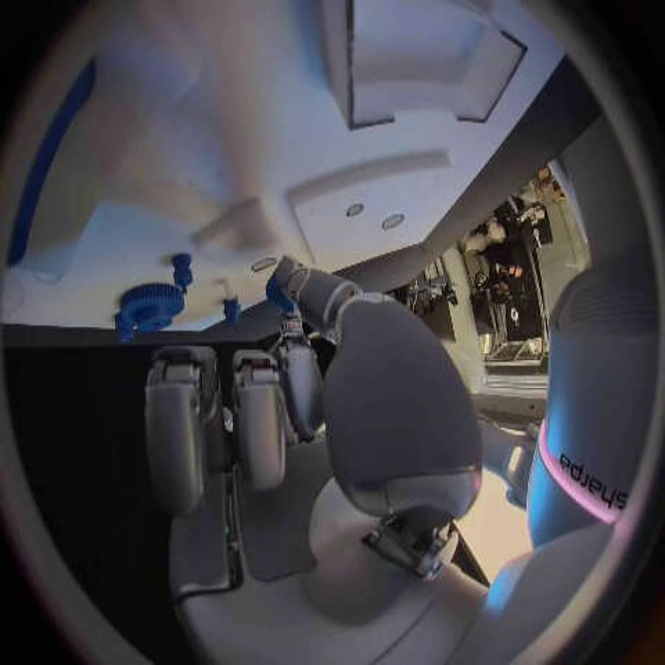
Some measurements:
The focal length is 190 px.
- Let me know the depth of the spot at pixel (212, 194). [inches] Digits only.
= 3.1
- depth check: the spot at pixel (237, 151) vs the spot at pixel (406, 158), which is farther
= spot at pixel (406, 158)
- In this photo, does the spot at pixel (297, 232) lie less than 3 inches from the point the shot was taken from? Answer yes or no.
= No
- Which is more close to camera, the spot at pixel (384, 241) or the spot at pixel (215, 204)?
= spot at pixel (215, 204)
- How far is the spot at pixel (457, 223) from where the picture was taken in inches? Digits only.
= 8.7
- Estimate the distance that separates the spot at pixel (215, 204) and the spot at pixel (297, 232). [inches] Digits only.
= 2.6
